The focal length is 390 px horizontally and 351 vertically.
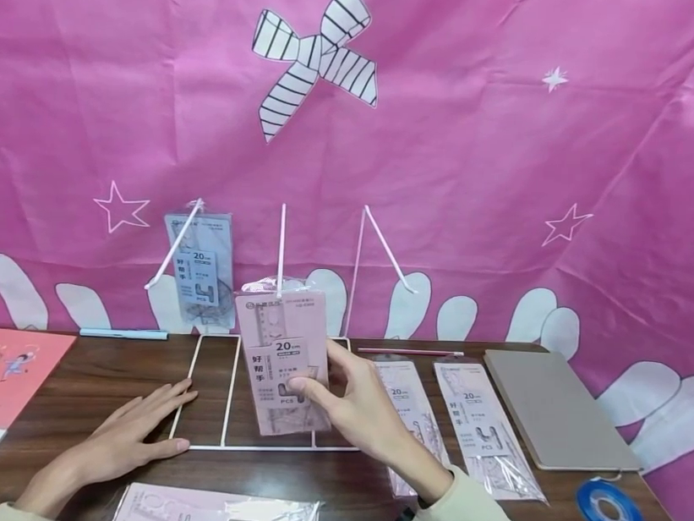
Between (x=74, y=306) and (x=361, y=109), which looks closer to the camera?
(x=361, y=109)

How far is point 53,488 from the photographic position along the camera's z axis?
14.05 inches

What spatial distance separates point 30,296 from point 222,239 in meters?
0.34

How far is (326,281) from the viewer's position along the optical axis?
2.040ft

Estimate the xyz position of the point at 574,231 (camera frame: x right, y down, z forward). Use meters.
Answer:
(0.335, -0.048, 0.605)

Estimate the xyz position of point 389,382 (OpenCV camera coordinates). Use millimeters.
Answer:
(65, 212, 622)

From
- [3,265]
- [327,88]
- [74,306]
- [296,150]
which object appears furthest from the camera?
[74,306]

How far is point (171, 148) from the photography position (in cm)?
42.5

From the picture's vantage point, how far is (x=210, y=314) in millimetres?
590

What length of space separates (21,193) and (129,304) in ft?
0.74

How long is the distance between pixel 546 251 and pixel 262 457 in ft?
1.71

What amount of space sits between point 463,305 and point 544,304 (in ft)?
0.47

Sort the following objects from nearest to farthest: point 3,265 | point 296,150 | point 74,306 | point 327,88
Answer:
1. point 327,88
2. point 296,150
3. point 3,265
4. point 74,306

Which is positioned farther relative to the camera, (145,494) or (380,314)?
(380,314)

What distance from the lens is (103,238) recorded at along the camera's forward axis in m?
0.49

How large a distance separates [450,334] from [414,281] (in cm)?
16.0

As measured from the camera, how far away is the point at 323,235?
57.9 centimetres

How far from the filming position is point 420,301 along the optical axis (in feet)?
2.19

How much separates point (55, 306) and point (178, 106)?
0.43 metres

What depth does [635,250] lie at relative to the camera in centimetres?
54.1

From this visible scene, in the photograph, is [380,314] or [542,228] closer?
[542,228]

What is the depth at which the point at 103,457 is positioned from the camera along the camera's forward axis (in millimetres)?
404

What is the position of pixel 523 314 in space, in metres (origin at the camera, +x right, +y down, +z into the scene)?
(0.309, 0.104, 0.717)
